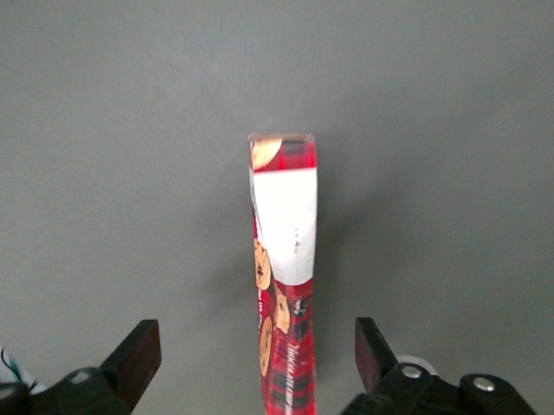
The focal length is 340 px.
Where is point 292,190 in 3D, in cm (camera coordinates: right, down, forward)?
(0.8, -1.4, 21.9)

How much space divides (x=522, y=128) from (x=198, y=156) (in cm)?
28.6

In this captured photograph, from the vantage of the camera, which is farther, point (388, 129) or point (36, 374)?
point (36, 374)

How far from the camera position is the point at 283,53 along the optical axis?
0.899 ft

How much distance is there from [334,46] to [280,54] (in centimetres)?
4.5

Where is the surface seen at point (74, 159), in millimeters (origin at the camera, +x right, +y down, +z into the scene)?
(-178, -45, 288)

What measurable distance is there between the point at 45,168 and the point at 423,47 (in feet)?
1.107

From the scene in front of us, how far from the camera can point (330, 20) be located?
0.269 metres

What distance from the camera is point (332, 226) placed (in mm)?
311

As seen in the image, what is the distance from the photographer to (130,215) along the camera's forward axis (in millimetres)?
302

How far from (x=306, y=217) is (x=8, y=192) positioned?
26.6 cm

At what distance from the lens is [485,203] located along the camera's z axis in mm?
311

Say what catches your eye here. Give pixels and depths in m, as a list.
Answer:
- table (130, 172): 0.293 m
- red cookie box (285, 268): 0.232 m

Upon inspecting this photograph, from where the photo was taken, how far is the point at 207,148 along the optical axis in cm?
29.0

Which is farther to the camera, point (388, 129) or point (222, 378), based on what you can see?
point (222, 378)

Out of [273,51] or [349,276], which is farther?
[349,276]

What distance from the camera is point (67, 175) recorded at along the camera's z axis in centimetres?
29.1

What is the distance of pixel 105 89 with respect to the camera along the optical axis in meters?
0.276
